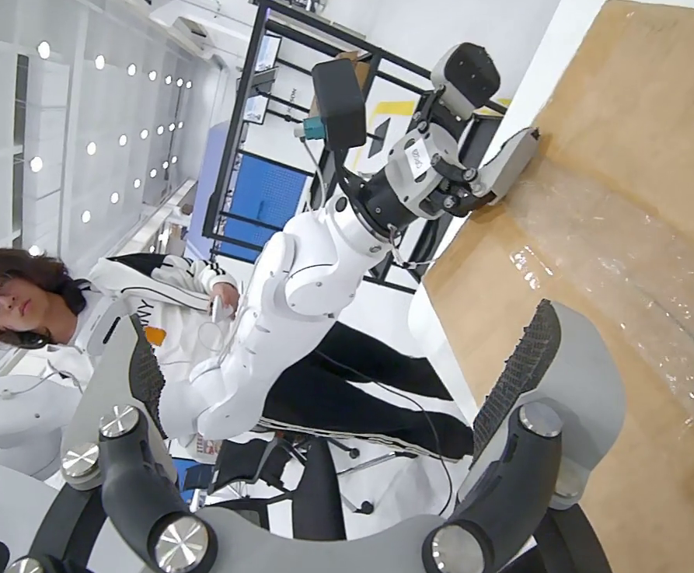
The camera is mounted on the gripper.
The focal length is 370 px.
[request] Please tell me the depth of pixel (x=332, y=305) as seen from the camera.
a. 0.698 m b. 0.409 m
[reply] b
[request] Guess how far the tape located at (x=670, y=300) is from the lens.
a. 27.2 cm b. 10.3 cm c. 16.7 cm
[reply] c
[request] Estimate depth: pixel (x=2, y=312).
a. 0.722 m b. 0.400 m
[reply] a
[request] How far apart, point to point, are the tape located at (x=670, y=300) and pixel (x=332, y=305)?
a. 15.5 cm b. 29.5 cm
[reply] b
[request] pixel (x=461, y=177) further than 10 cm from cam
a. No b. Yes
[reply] b
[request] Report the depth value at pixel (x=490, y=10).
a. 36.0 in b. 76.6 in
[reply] b
